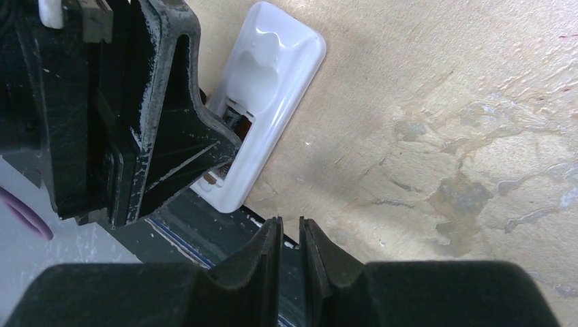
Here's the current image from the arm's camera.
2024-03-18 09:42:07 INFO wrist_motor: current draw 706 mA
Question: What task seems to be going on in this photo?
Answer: A black mechanical part seems to be reaching into or handling a white plastic item.

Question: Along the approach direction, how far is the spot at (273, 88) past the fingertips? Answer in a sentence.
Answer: The approach-axis offset between the TCP and the spot at (273, 88) is 61 millimeters.

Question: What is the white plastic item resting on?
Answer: A beige, stained surface

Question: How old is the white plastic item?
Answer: The photo doesn't show its age, so I can't tell.

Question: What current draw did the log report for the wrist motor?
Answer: The log reported a current draw of 706 mA.

